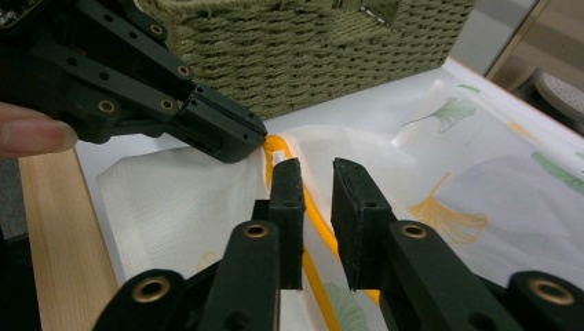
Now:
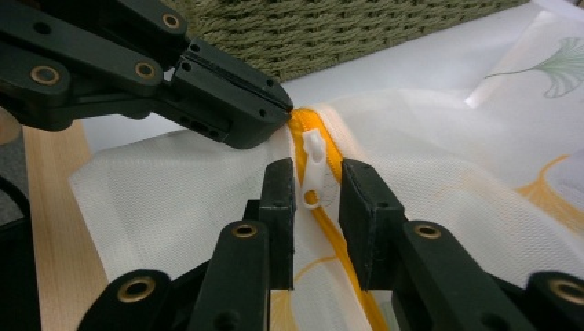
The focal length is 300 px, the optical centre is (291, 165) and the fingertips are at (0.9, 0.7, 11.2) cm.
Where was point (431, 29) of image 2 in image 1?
[366, 86]
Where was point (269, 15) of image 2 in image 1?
[238, 77]
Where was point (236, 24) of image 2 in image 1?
[213, 82]
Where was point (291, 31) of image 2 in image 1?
[255, 87]
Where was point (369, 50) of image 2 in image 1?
[317, 101]
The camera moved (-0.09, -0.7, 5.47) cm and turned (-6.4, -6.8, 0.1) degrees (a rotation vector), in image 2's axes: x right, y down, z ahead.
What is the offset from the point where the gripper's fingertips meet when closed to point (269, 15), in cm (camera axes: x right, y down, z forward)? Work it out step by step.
Same point in image 1: (238, 77)
Lens distortion: small
Corrected for the turn = (238, 77) rotated by (6.4, 6.8, -0.1) degrees = (273, 41)
Shift in y = 41 - 15 = 26 px
Pixels from centre = 41 - 165 = -124 px
Depth = (focal length * move down - pixels from centre * move ahead) / shift = (300 * (-0.7) - (-124) * 5.47) / 26 = (-210 - (-678.28)) / 26 = 468.28 / 26 = 18.0 cm
Right of the camera = (x - centre x) * depth / focal length = (269 - 291) * 18.0 / 300 = -1.3 cm
Down from the camera = (y - centre y) * depth / focal length = (15 - 165) * 18.0 / 300 = -9.0 cm
Offset = (right, down, depth) - fingertips = (-1.3, -9.0, 18.0) - (0.9, 0.7, 11.2) = (-2.2, -9.7, 6.8) cm
Is that point where the fingertips would close? no
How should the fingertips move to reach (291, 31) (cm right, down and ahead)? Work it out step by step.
Same point in image 1: (255, 87)
Lens distortion: small
Corrected for the turn = (255, 87) rotated by (6.4, 6.8, -0.1) degrees = (290, 51)
Shift in y = 51 - 31 = 20 px
Pixels from centre = 51 - 165 = -114 px
Depth = (focal length * move down - pixels from centre * move ahead) / shift = (300 * (-0.7) - (-114) * 5.47) / 20 = (-210 - (-623.58)) / 20 = 413.58 / 20 = 20.7 cm
Right of the camera = (x - centre x) * depth / focal length = (291 - 291) * 20.7 / 300 = 0.0 cm
Down from the camera = (y - centre y) * depth / focal length = (31 - 165) * 20.7 / 300 = -9.2 cm
Offset = (right, down, depth) - fingertips = (0.0, -9.2, 20.7) - (0.9, 0.7, 11.2) = (-0.9, -9.9, 9.5) cm
Is that point where the fingertips would close? no
